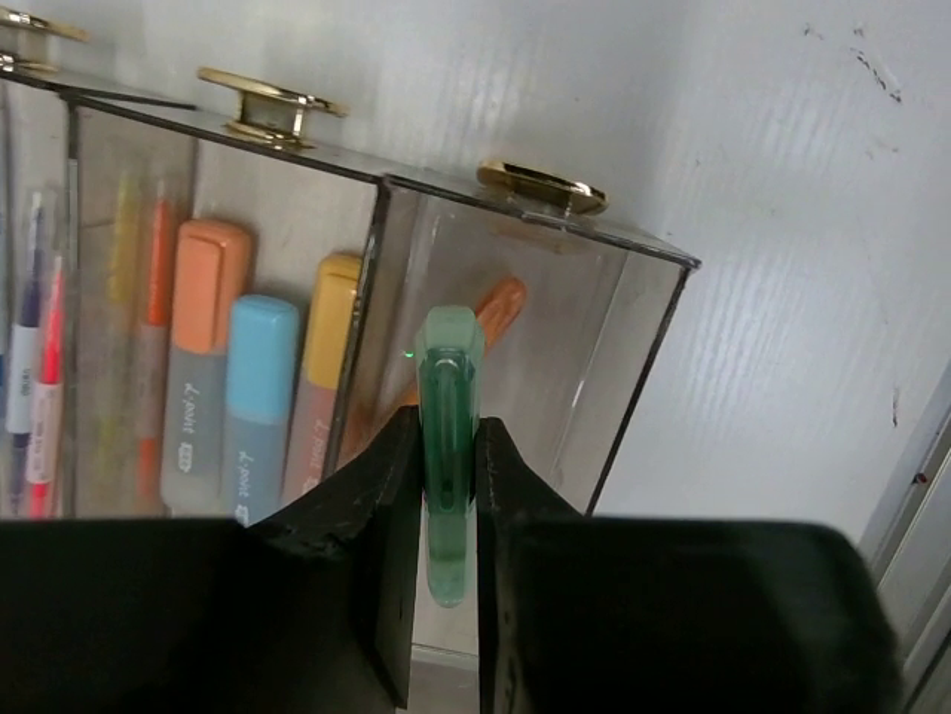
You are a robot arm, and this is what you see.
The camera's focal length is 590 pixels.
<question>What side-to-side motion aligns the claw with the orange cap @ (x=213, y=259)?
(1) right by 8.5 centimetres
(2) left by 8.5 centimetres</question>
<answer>2</answer>
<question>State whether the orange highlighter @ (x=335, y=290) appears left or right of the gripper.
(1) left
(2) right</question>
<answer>1</answer>
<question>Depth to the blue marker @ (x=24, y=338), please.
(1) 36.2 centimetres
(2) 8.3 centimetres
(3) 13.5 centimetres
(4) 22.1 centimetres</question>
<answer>4</answer>
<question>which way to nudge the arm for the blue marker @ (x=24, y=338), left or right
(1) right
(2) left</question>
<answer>2</answer>
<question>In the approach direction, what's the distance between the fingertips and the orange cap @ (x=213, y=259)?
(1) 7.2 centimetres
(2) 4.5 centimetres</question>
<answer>1</answer>
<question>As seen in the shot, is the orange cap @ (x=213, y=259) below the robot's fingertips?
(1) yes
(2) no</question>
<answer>2</answer>
